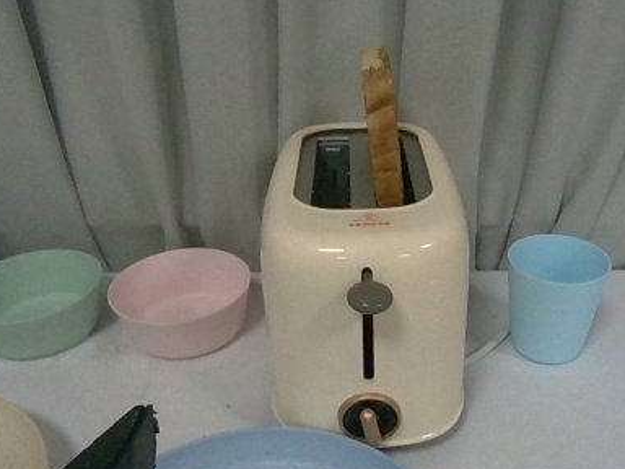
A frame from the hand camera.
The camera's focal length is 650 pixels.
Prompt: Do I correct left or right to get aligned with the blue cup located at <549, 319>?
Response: Right.

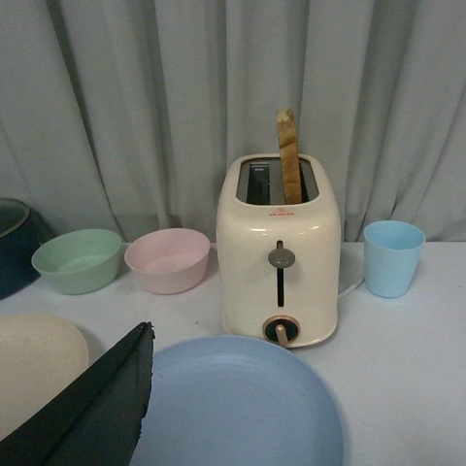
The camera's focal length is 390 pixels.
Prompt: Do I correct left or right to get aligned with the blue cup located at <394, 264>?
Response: Right.

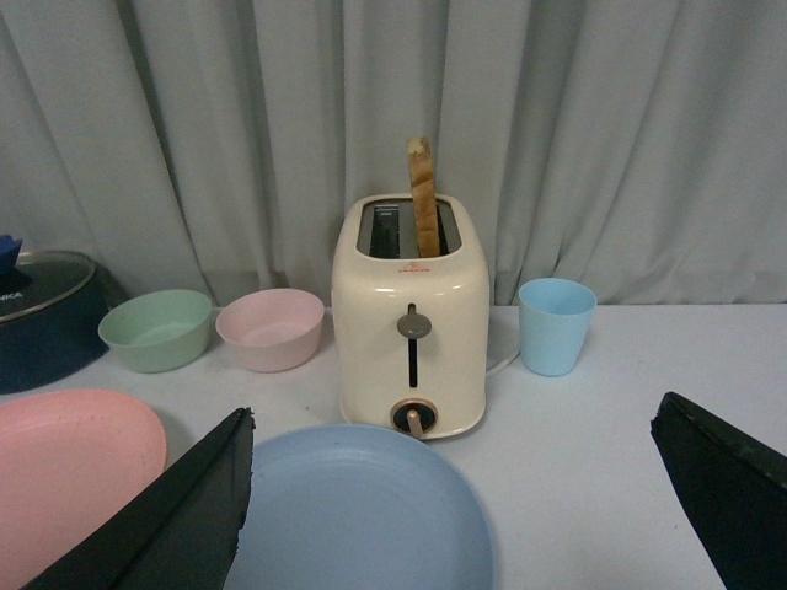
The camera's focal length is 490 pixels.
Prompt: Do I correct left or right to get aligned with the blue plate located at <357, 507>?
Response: Left.

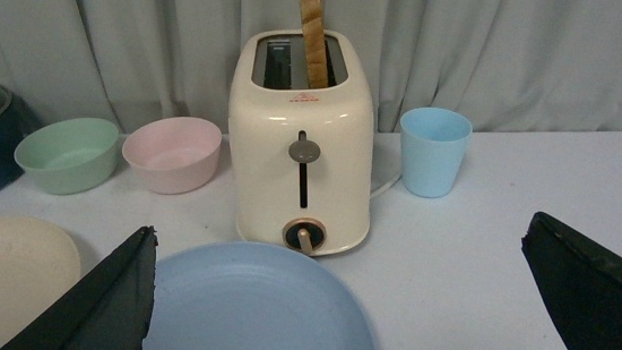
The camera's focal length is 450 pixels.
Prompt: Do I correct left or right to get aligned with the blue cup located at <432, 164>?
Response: Right.

